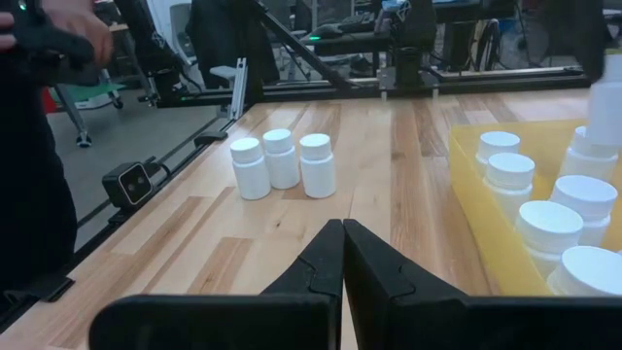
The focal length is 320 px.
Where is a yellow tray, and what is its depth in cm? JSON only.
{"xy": [545, 136], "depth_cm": 34.9}
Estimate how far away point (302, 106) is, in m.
0.709
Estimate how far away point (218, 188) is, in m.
0.434
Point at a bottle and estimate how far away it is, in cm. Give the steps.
Position in the image: (247, 155)
Opposite edges: (243, 138), (257, 199)
Size in the image = √((257 − 243)² + (199 − 138)²) = 63 px
True size ≈ 7.7 cm
Depth = focal length × true size ÷ size in the image = 320 × 7.7 ÷ 63 = 39.1 cm
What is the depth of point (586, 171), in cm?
27.9
